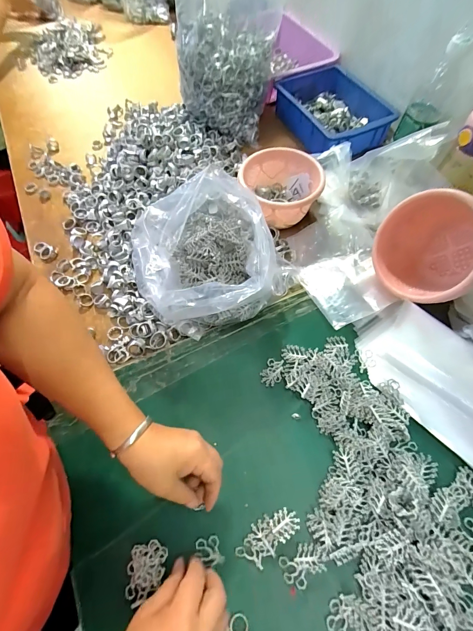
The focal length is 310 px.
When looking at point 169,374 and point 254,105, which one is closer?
point 169,374

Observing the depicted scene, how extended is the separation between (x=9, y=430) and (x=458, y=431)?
0.470 m

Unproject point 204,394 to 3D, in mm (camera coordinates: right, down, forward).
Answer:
(-45, 110, 441)

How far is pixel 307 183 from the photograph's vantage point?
1.916 ft

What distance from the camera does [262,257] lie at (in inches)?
15.61

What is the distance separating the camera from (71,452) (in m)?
0.408

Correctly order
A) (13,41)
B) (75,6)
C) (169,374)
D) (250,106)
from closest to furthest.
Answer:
(169,374), (250,106), (13,41), (75,6)

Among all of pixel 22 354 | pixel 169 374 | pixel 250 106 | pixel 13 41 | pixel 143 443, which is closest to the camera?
pixel 22 354

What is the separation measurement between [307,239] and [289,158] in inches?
6.34

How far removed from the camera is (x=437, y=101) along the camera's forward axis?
0.546 meters

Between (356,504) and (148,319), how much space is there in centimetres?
37.8

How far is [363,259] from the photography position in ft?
1.744

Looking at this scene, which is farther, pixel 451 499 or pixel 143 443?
pixel 451 499

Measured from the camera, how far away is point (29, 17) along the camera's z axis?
111.1cm

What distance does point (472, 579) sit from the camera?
349 millimetres

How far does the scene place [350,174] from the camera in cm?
57.9

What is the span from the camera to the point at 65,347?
0.289m

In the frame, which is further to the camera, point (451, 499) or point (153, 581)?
point (451, 499)

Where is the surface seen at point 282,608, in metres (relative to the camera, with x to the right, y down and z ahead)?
(0.049, 0.315, 0.338)

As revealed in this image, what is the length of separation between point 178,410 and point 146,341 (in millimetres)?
126

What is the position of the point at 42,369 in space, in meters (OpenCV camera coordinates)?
(-0.175, 0.048, 0.283)

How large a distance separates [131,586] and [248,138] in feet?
2.594

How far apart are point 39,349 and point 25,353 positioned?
12mm
